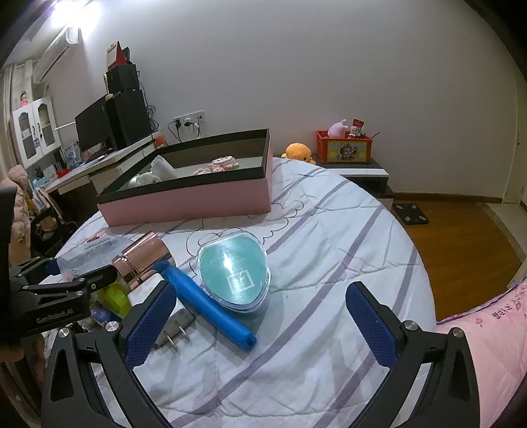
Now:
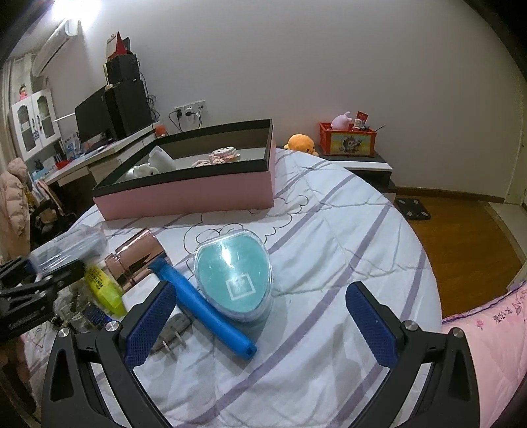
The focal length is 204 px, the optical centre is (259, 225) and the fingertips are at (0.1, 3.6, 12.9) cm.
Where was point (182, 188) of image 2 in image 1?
[183, 195]
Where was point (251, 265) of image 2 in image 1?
[250, 263]
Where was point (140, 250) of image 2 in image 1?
[146, 251]
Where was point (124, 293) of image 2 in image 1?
[130, 291]
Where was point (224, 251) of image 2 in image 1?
[225, 251]
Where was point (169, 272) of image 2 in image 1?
[173, 272]
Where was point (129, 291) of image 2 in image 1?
[136, 289]
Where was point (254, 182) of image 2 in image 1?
[251, 189]
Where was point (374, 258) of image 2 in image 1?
[366, 256]
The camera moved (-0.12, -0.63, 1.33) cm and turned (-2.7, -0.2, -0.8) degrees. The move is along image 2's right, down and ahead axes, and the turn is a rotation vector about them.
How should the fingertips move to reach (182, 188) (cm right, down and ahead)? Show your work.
Same point in image 1: (183, 195)
Lens distortion: small
Corrected for the turn = (183, 195) rotated by (2.7, 0.2, 0.8) degrees = (184, 184)
Shift in y = 184 − 188 = -4 px, too small to triangulate
Depth by eye ≈ 22.1 cm
Right of the camera ≈ -8.9 cm
Down from the camera ≈ -4.3 cm
From the fingertips = (right, down, depth) − fingertips = (-8.9, -4.3, 22.1) − (0.1, 3.6, 12.9) = (-9.0, -7.9, 9.2) cm
Between the fingers? no
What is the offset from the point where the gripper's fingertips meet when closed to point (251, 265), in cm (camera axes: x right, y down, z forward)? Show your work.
Same point in image 1: (250, 263)
Lens distortion: small
Corrected for the turn = (250, 263) rotated by (2.7, 0.2, 0.8) degrees = (250, 253)
Shift in y = 253 − 265 = -12 px
Pixels from centre = 253 − 225 = 28 px
Depth = (focal length × move down − pixels from centre × move ahead) / shift = (204 × (-0.63) − 28 × 1.33) / (-12) = (-128.52 − 37.24) / (-12) = -165.76 / (-12) = 13.8 cm
Right of the camera = (x − centre x) × depth / focal length = (251 − 259) × 13.8 / 204 = -0.5 cm
Down from the camera = (y − centre y) × depth / focal length = (265 − 225) × 13.8 / 204 = 2.7 cm
From the fingertips = (right, down, depth) − fingertips = (-0.5, 2.7, 13.8) − (0.1, 3.6, 12.9) = (-0.6, -0.9, 0.9) cm
Between the fingers? maybe
